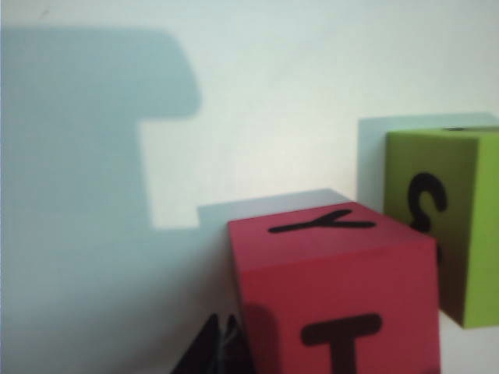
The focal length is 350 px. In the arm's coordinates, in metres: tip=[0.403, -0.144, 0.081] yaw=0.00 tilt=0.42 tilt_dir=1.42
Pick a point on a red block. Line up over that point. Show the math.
Red block: pixel (340, 295)
Where the gripper would land: (224, 273)
Error right in the picture ≈ 0.030 m
Error up in the picture ≈ 0.012 m (as if seen from straight overhead; perspective puts the point's pixel below the landing spot)
Picture right, in the arm's axes = (cos(yaw), sin(yaw)) = (cos(0.00), sin(0.00)) = (1.000, 0.000)
Picture up, in the arm's axes = (-sin(yaw), cos(yaw)) = (0.000, 1.000)
Move = error right * picture right + error up * picture up = 0.030 * (1.000, 0.000) + 0.012 * (0.000, 1.000) = (0.030, 0.012) m
Target = tip + move = (0.403, -0.144) + (0.030, 0.012) = (0.433, -0.132) m
Length of the move = sqrt(0.030^2 + 0.012^2) = 0.032 m
Lined up before moving (within 0.02 m)? 0.032 >= 0.02, so no
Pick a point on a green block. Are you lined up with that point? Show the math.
Green block: pixel (442, 171)
Where the gripper would land: (224, 273)
Error right in the picture ≈ 0.063 m
Error up in the picture ≈ 0.044 m
Picture right, in the arm's axes = (cos(yaw), sin(yaw)) = (cos(0.00), sin(0.00)) = (1.000, 0.000)
Picture up, in the arm's axes = (-sin(yaw), cos(yaw)) = (0.000, 1.000)
Move = error right * picture right + error up * picture up = 0.063 * (1.000, 0.000) + 0.044 * (0.000, 1.000) = (0.063, 0.044) m
Target = tip + move = (0.403, -0.144) + (0.063, 0.044) = (0.466, -0.100) m
Length of the move = sqrt(0.063^2 + 0.044^2) = 0.077 m
Lined up (within 0.02 m)? 0.077 >= 0.02, so no
